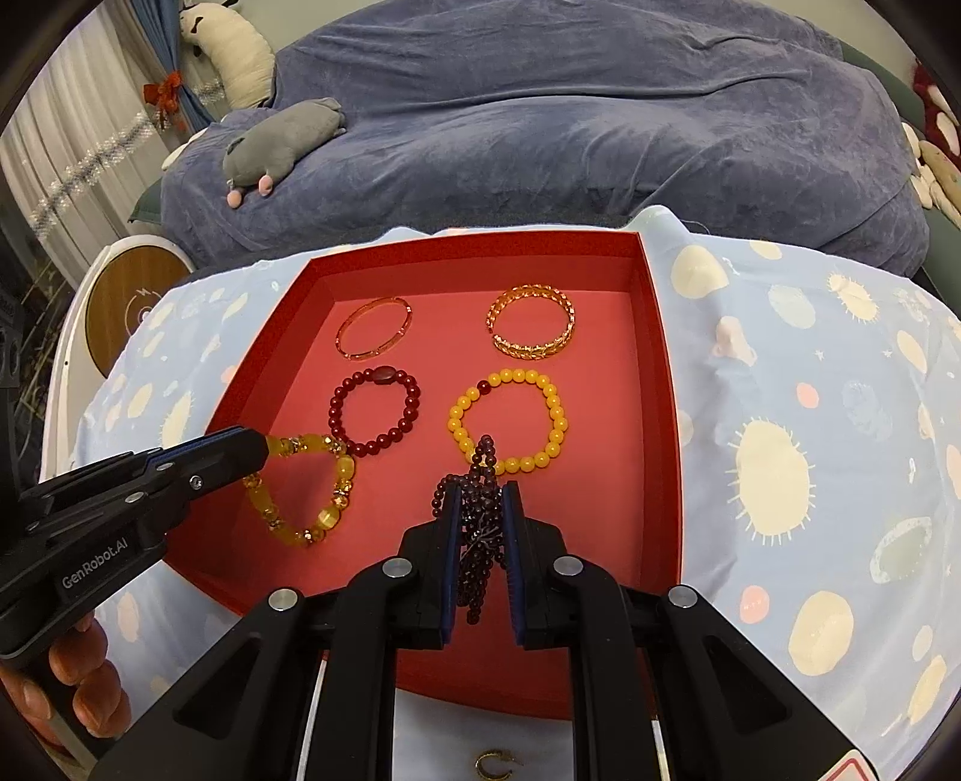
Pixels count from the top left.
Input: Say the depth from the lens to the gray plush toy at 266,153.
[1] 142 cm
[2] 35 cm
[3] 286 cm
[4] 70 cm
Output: 4
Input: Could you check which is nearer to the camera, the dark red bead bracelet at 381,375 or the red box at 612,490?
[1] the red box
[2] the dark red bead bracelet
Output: 1
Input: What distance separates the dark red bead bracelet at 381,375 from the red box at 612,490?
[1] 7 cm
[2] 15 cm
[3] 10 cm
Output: 2
